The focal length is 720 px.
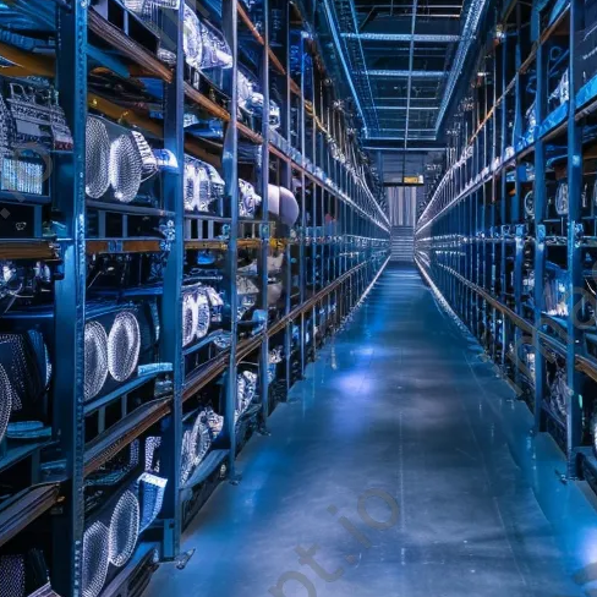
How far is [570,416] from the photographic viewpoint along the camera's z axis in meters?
5.53

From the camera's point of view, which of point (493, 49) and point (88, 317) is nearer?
point (88, 317)

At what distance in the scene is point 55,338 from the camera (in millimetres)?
3128

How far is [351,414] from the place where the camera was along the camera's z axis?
8.06 meters

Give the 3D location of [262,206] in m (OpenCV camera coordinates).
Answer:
(-0.33, -0.91, 6.94)

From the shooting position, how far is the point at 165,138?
4281 millimetres

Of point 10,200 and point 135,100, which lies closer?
point 10,200

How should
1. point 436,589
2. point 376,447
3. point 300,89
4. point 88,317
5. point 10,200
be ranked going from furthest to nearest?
point 300,89
point 376,447
point 436,589
point 88,317
point 10,200

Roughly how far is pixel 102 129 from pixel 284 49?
516 centimetres

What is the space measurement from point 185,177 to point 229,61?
120 cm

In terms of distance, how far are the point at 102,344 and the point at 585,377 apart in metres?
3.73

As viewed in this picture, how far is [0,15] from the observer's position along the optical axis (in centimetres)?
322

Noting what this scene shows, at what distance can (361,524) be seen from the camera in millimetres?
5051

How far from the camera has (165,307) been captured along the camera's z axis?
4399 mm

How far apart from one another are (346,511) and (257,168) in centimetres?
374

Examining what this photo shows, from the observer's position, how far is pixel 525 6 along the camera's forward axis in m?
7.55

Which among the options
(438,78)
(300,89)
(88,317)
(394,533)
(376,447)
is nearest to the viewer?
(88,317)

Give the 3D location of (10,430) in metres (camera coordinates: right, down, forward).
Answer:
(-1.08, 0.47, 3.06)

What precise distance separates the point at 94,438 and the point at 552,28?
16.0 ft

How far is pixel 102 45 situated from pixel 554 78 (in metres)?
5.15

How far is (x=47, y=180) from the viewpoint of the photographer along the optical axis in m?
2.92

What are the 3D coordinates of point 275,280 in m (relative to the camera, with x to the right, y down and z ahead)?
(-0.23, -0.24, 8.30)

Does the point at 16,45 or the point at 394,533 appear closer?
the point at 16,45
